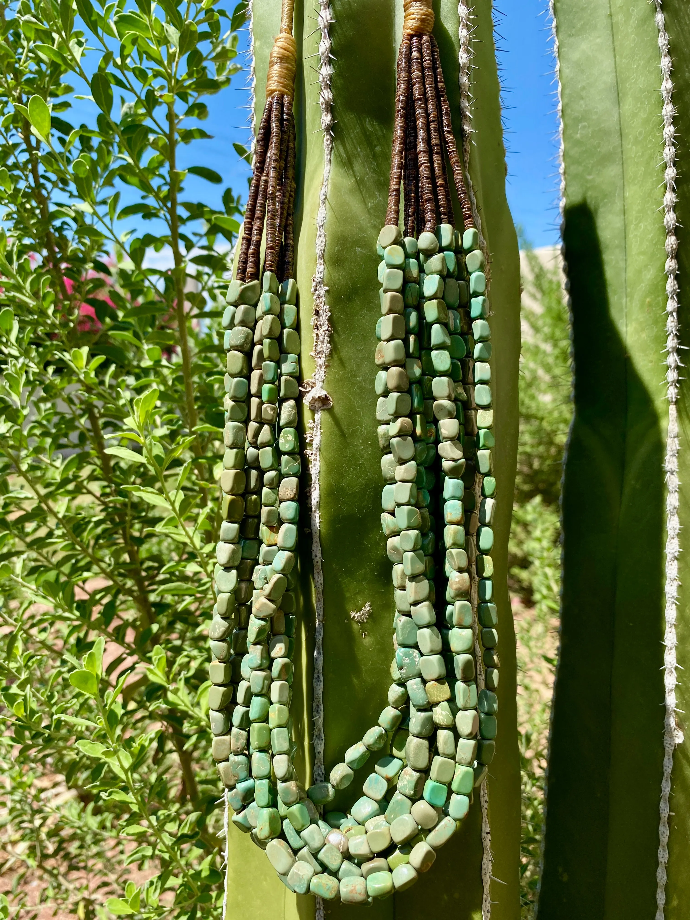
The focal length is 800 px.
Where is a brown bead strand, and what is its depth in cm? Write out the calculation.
Location: (422, 138)
Edges: (415, 35), (432, 232)
Apparent size = √((432 - 415)² + (232 - 35)²) = 198 px
Actual size ≈ 6.9 cm
Distance from the camera = focal length · actual size / apparent size = 800 · 6.9 / 198 = 27.9 cm
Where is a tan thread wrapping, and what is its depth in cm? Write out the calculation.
Location: (281, 66)
Edges: (280, 95), (283, 10)
Apparent size = √((283 - 280)² + (95 - 10)²) = 85 px
Actual size ≈ 3.1 cm
Distance from the camera = focal length · actual size / apparent size = 800 · 3.1 / 85 = 29.2 cm
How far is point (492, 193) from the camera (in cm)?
33.9
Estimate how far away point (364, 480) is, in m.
0.30
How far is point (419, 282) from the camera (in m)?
0.28
